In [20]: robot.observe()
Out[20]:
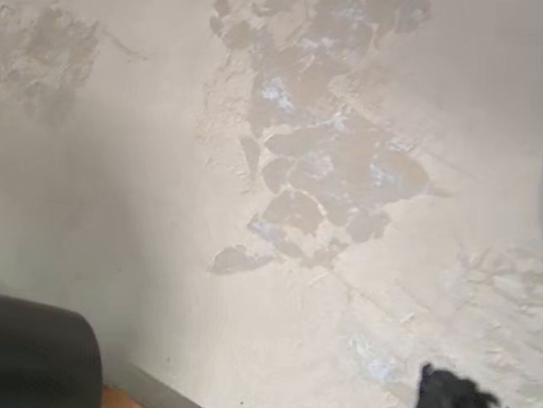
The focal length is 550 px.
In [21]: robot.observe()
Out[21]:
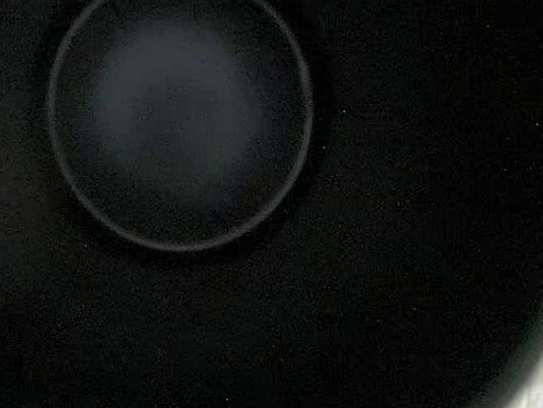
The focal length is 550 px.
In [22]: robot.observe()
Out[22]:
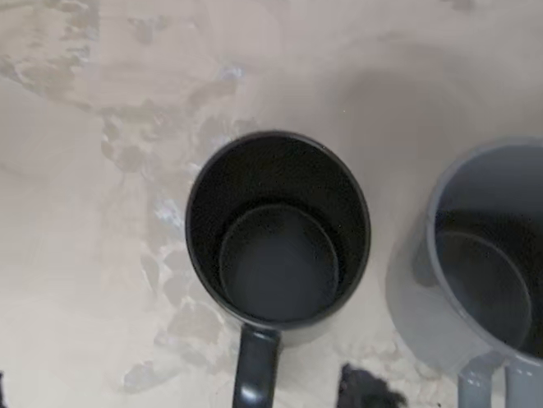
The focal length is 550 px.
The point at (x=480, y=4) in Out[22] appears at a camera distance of 0.39 m.
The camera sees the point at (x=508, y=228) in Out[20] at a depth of 0.27 m.
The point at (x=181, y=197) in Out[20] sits 0.32 m from the camera.
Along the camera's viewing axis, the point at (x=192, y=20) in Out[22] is 0.39 m out.
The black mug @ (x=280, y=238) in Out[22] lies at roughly 0.35 m from the camera.
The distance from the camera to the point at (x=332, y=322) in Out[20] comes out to 0.28 m.
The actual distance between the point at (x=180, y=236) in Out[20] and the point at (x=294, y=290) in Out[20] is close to 0.07 m.
